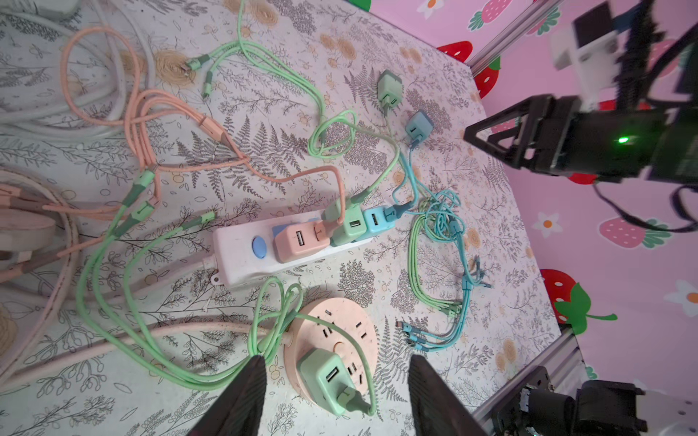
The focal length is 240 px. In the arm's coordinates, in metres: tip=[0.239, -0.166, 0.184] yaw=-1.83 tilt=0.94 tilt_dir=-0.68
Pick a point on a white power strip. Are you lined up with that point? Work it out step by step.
White power strip: pixel (241, 267)
Going straight down, the gripper lands at: (255, 347)
Gap right in the picture ~ -0.020 m
Gap up in the picture ~ 0.064 m
Picture right, in the arm's axes = (cos(yaw), sin(yaw)) = (cos(-1.83), sin(-1.83)) = (-0.256, -0.967)
Picture up, in the arm's axes = (-sin(yaw), cos(yaw)) = (0.967, -0.256)
Move = gap right * picture right + gap up * picture up = -0.020 * (-0.256, -0.967) + 0.064 * (0.967, -0.256) = (0.067, 0.003) m
Target = tip + move = (0.239, -0.166) + (0.067, 0.003) = (0.306, -0.163) m
Length of the move = sqrt(0.067**2 + 0.003**2) = 0.067 m
Lined up (within 0.02 m)? 0.067 >= 0.02, so no
